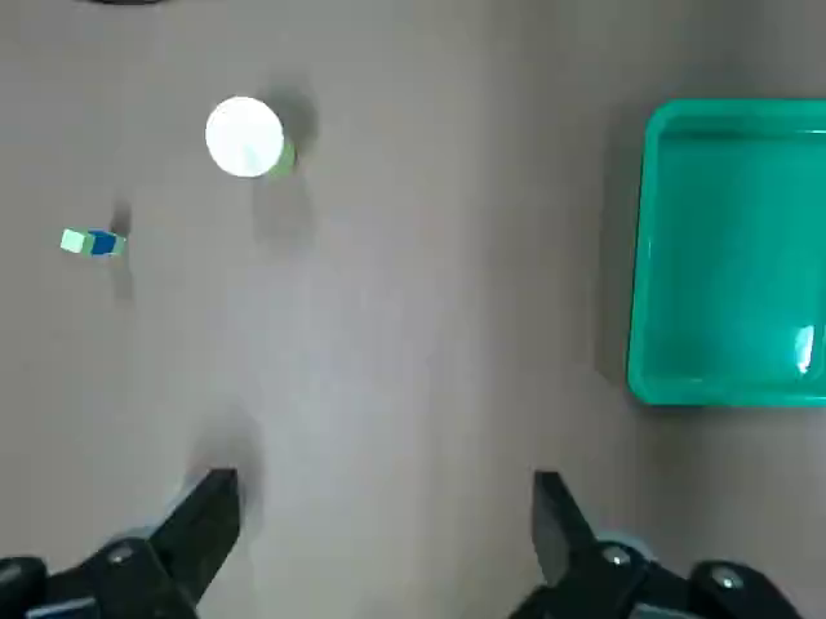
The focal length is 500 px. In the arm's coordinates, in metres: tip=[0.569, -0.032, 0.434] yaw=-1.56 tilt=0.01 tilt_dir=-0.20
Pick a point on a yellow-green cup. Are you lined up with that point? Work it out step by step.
Yellow-green cup: at (245, 136)
Spot straight below the gripper: (413, 318)
Gap right in the image: about -0.160 m
Gap up in the image: about 0.187 m
Image right, in the arm's axes = (cos(yaw), sin(yaw)) = (cos(-1.56), sin(-1.56)) = (0.011, -1.000)
Image up, in the arm's axes = (-sin(yaw), cos(yaw)) = (1.000, 0.011)
Move = gap right * image right + gap up * image up = -0.160 * (0.011, -1.000) + 0.187 * (1.000, 0.011) = (0.185, 0.162) m
Target = tip + move = (0.569, -0.032) + (0.185, 0.162) = (0.754, 0.130) m
Length of the move = sqrt(0.185^2 + 0.162^2) = 0.246 m
Lined up (within 0.02 m)? 0.246 >= 0.02, so no
